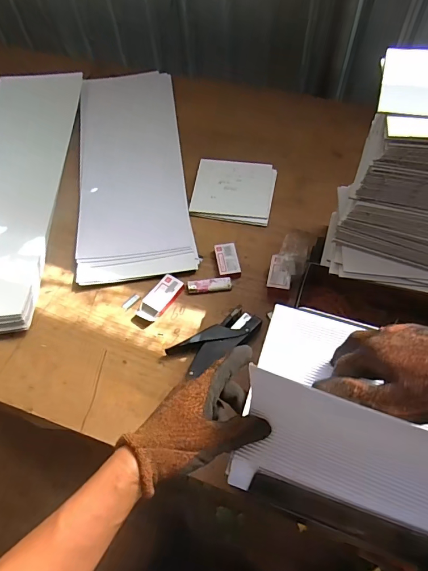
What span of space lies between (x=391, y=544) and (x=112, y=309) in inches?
19.64

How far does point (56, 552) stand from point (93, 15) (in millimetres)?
1340

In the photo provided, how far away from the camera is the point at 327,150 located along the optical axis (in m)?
0.83

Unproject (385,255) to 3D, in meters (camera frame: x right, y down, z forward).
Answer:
(0.232, -0.041, 0.513)

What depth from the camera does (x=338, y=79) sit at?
1020mm

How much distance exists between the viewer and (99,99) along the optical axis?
94.2cm

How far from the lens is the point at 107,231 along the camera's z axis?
76.5cm

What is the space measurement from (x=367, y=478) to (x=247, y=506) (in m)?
1.00

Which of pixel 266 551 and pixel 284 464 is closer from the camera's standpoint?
pixel 284 464

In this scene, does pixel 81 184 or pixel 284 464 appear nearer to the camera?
pixel 284 464

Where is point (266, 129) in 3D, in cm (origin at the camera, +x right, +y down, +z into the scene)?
(12.4, -36.8, 89.3)

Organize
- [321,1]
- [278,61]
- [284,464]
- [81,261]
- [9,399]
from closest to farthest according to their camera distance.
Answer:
1. [284,464]
2. [9,399]
3. [81,261]
4. [321,1]
5. [278,61]

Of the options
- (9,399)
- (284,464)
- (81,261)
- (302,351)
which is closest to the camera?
(284,464)

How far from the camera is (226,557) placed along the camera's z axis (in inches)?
45.18

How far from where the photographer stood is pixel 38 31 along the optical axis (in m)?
1.24

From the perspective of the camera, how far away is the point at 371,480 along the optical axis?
34.6 cm

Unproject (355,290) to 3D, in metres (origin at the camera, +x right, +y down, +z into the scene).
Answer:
(0.225, 0.008, 0.602)

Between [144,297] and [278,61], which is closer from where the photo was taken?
[144,297]

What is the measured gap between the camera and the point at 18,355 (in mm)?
603

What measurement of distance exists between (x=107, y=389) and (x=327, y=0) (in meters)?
1.01

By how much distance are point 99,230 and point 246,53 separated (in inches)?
27.99

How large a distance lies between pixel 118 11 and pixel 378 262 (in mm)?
1100

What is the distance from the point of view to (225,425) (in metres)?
0.34
